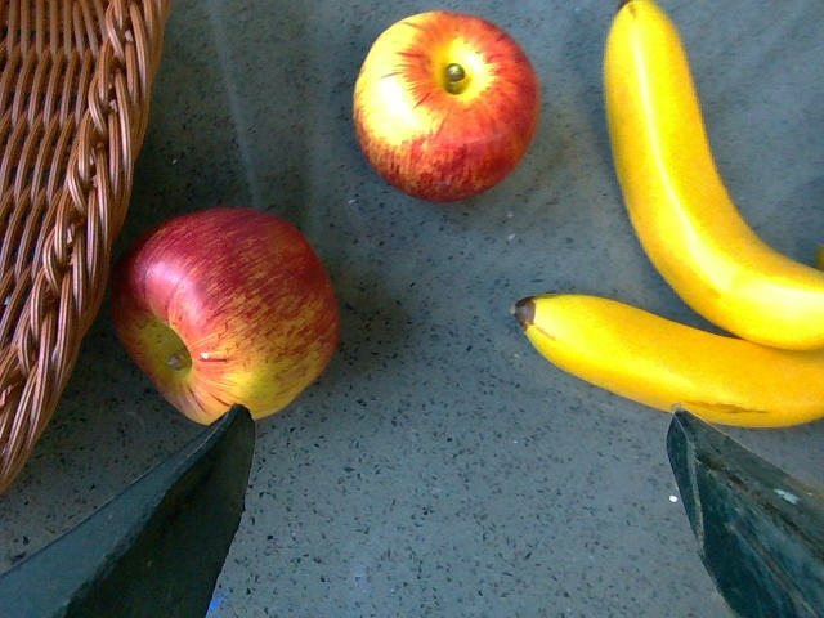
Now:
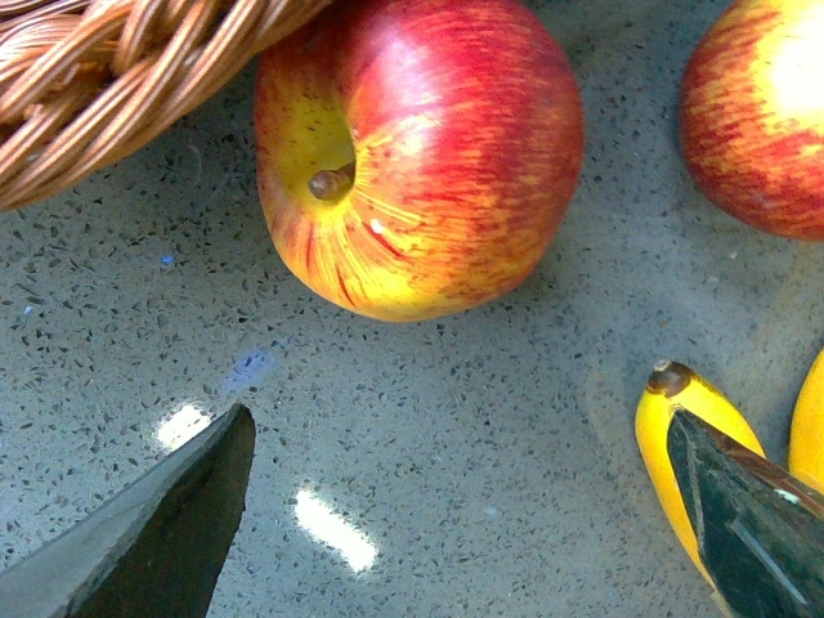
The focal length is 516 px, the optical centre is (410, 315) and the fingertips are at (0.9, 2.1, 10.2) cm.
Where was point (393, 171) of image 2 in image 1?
[188, 323]
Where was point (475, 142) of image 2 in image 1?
[210, 280]
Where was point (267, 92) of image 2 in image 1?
[126, 342]
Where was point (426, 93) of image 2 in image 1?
[173, 278]
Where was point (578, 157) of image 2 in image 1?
[298, 245]
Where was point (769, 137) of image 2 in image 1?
[406, 156]
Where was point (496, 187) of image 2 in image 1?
[238, 291]
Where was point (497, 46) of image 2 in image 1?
[195, 236]
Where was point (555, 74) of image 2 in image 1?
[241, 224]
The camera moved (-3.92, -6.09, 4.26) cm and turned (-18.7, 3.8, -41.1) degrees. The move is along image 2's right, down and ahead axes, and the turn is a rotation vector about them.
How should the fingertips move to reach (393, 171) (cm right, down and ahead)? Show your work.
In image 1: (188, 323)
Lens distortion: small
Corrected for the turn = (188, 323) rotated by (18.7, -3.8, 41.1) degrees = (244, -25)
Parallax in y = -25 - 171 = -196 px
Pixels from centre = -25 - 315 = -340 px
Depth = (focal length * move down - pixels from centre * move ahead) / parallax = (516 * (-6.09) - (-340) * 4.26) / (-196) = (-3142.44 - (-1448.4)) / (-196) = -1694.04 / (-196) = 8.6 cm
Right of the camera = (x - centre x) * depth / focal length = (393 - 410) * 8.6 / 516 = -0.3 cm
Down from the camera = (y - centre y) * depth / focal length = (171 - 315) * 8.6 / 516 = -2.4 cm
Offset = (right, down, depth) - fingertips = (-0.3, -2.4, 8.6) - (0.9, 2.1, 10.2) = (-1.2, -4.5, -1.6) cm
Is that point where the fingertips would close? no
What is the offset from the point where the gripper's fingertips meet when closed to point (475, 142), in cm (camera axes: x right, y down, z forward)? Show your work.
In image 1: (210, 280)
Lens distortion: small
Corrected for the turn = (210, 280) rotated by (18.7, -3.8, 41.1) degrees = (293, -50)
Parallax in y = -50 - 142 = -192 px
Pixels from centre = -50 - 315 = -365 px
Depth = (focal length * move down - pixels from centre * move ahead) / parallax = (516 * (-6.09) - (-365) * 4.26) / (-192) = (-3142.44 - (-1554.9)) / (-192) = -1587.54 / (-192) = 8.3 cm
Right of the camera = (x - centre x) * depth / focal length = (475 - 410) * 8.3 / 516 = 1.0 cm
Down from the camera = (y - centre y) * depth / focal length = (142 - 315) * 8.3 / 516 = -2.8 cm
Offset = (right, down, depth) - fingertips = (1.0, -2.8, 8.3) - (0.9, 2.1, 10.2) = (0.1, -4.9, -1.9) cm
Is that point where the fingertips would close? no
